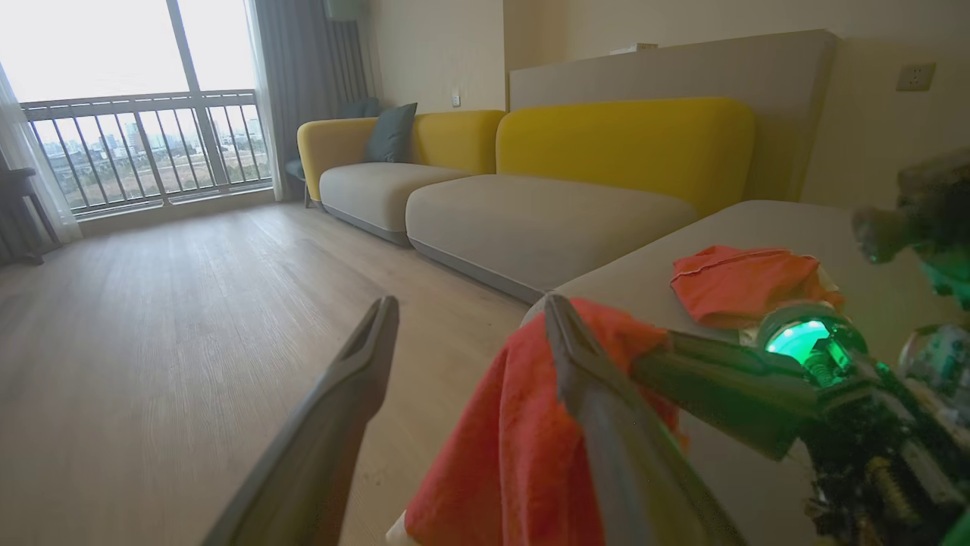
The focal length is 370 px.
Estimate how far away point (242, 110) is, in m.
3.22
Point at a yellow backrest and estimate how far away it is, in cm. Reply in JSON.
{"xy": [668, 146], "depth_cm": 131.8}
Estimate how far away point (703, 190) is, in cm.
126.7
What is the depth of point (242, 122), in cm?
325.2
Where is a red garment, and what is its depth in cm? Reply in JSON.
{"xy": [732, 283], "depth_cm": 50.1}
